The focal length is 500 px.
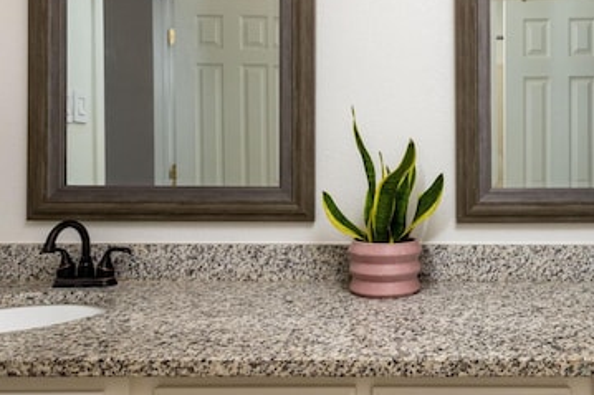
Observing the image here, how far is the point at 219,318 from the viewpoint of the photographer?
0.94 metres

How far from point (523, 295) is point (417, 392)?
0.41 meters

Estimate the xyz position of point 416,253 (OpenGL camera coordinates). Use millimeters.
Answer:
(257, -120, -1050)

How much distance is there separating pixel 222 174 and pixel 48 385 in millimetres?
599

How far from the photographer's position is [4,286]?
129cm

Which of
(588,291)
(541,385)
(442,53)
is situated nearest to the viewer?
(541,385)

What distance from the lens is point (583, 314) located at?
2.80 ft

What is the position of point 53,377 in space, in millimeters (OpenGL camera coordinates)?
(-355, -269, -812)

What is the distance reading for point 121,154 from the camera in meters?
1.31

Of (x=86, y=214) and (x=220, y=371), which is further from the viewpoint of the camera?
(x=86, y=214)

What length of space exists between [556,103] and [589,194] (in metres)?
0.24

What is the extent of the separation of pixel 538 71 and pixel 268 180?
709 mm

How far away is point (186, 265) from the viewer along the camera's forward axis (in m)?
1.28

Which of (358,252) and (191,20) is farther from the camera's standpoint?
(191,20)

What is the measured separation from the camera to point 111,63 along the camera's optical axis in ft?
4.31

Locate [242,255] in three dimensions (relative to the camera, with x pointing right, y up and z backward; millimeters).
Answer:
(-126, -142, -1263)

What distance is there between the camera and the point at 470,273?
1.17 meters

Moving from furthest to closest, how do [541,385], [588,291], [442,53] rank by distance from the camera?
[442,53] → [588,291] → [541,385]

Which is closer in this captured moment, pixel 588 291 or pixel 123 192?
pixel 588 291

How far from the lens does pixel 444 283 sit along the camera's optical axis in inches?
45.6

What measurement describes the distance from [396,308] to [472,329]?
0.18m

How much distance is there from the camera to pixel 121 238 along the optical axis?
131cm

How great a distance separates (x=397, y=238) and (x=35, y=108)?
940mm
